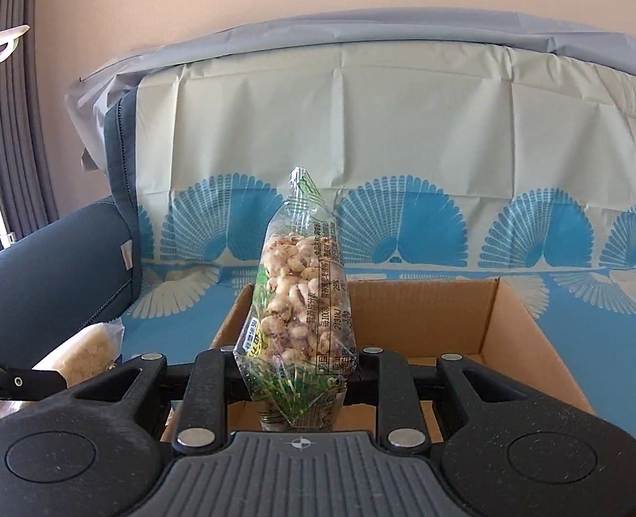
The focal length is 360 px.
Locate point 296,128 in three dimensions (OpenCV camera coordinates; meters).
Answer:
(-0.037, -0.229, 0.600)

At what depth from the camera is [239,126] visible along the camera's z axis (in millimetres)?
603

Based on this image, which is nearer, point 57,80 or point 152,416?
point 152,416

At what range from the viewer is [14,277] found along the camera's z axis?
36.4 cm

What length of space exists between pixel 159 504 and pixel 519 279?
2.243 ft

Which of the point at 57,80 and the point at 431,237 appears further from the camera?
the point at 57,80

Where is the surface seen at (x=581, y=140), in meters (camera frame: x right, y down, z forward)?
(0.538, -0.233, 0.546)

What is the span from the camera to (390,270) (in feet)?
2.082

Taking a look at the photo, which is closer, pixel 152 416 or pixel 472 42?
pixel 152 416

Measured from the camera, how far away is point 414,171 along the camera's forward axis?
0.596 metres

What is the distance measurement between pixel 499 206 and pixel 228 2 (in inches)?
29.16

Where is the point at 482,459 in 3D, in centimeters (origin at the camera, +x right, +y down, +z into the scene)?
(2.8, 3.4, 4.9)

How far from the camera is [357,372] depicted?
0.095m

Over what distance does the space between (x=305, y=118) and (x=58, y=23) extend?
0.863 m

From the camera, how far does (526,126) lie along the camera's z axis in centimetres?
55.8

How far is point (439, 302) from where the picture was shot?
1.228 feet

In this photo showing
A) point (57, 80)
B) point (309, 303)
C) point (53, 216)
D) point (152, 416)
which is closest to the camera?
point (152, 416)

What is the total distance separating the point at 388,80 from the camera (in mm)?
568

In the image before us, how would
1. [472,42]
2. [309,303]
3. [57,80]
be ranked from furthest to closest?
[57,80] → [472,42] → [309,303]

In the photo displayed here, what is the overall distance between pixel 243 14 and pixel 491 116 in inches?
23.02

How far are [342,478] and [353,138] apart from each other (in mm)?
599

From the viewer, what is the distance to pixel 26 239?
1.510ft

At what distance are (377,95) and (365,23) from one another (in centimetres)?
15.9
